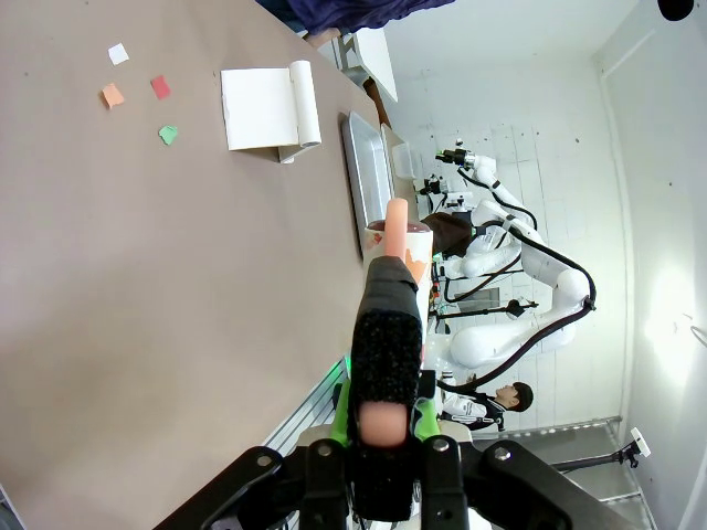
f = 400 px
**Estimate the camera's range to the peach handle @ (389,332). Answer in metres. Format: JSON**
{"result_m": 0.101}

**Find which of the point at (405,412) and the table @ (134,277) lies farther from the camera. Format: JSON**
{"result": "table @ (134,277)"}

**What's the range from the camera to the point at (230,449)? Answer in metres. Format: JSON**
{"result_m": 0.371}

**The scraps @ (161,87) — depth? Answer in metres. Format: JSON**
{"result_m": 0.325}

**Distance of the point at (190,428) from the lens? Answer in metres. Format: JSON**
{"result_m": 0.323}

